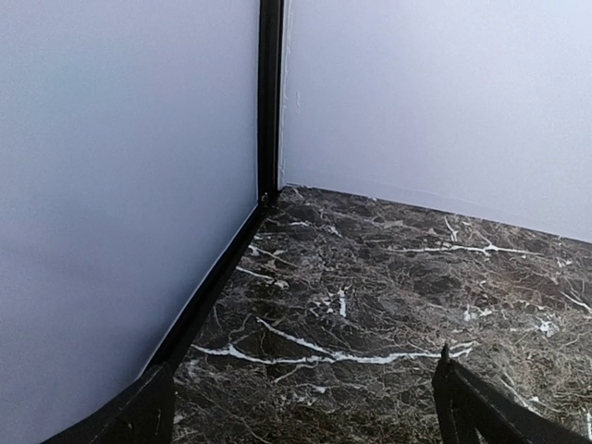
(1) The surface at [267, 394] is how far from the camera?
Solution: 242 millimetres
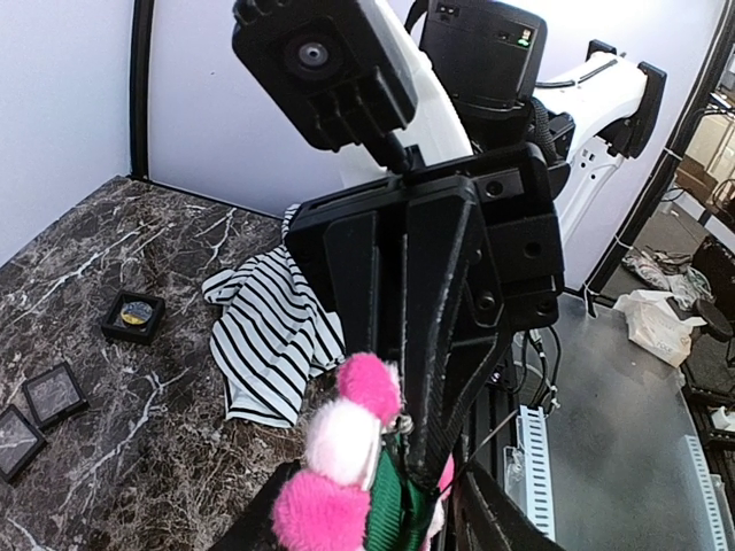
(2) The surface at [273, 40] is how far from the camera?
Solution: 85 millimetres
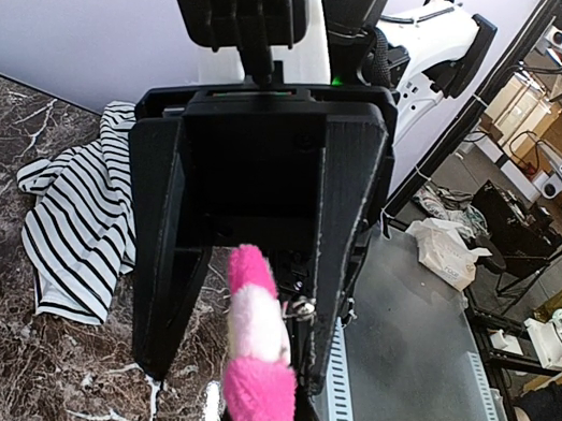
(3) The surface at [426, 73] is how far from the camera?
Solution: 419 millimetres
